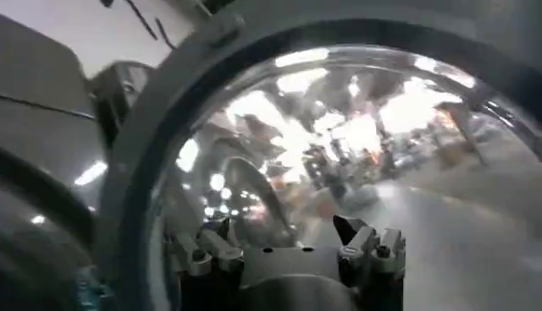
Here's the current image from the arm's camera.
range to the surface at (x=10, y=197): 11.2in
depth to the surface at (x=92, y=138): 16.0in
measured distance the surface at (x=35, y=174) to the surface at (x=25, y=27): 8.7in
